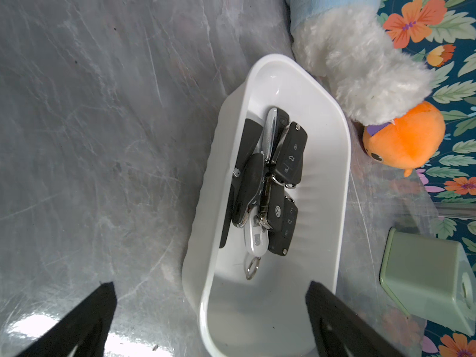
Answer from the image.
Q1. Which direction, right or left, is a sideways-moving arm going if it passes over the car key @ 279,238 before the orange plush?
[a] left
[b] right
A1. b

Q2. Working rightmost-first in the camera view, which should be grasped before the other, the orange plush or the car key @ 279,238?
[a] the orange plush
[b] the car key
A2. a

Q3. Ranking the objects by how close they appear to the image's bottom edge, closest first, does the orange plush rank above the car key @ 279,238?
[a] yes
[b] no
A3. b

